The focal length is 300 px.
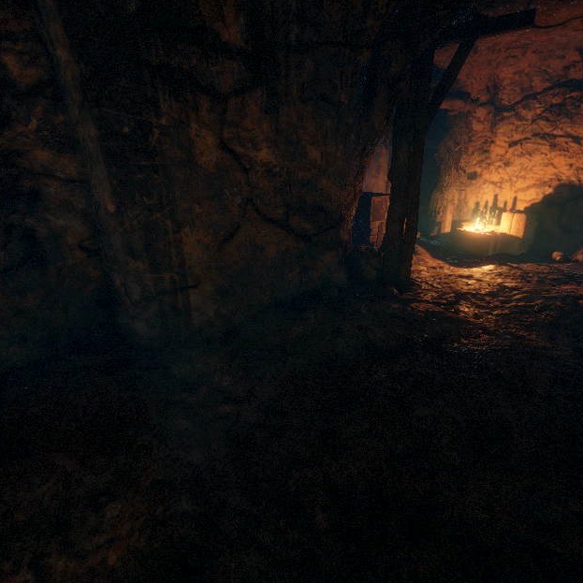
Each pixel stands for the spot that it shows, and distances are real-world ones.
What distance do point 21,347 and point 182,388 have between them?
8.25ft

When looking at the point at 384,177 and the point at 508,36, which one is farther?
the point at 384,177

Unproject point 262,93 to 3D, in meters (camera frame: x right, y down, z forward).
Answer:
(-0.39, -2.64, 3.96)

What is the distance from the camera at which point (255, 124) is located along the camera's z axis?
4071mm

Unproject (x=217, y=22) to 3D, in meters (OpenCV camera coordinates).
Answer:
(-0.82, -2.99, 3.30)

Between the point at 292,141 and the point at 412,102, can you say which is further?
the point at 412,102

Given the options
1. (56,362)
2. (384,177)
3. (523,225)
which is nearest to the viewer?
(56,362)

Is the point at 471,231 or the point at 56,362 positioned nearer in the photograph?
the point at 56,362

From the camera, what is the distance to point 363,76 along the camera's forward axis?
14.6 feet

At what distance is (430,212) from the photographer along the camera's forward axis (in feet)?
33.0

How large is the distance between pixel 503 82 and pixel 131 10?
812cm

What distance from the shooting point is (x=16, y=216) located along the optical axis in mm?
4250

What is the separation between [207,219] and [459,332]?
3968mm

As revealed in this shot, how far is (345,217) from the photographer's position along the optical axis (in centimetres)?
559

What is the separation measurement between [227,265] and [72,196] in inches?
97.8

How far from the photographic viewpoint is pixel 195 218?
13.1 feet

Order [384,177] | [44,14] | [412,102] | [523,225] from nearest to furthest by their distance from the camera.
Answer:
[44,14], [412,102], [523,225], [384,177]

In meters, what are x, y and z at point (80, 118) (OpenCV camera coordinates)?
(-2.46, -2.02, 3.49)

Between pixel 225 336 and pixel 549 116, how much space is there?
9123 mm

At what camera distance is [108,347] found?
4.41 metres

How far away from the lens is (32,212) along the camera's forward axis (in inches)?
173

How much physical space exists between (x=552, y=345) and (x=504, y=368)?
1381 millimetres

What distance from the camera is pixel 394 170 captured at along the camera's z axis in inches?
210
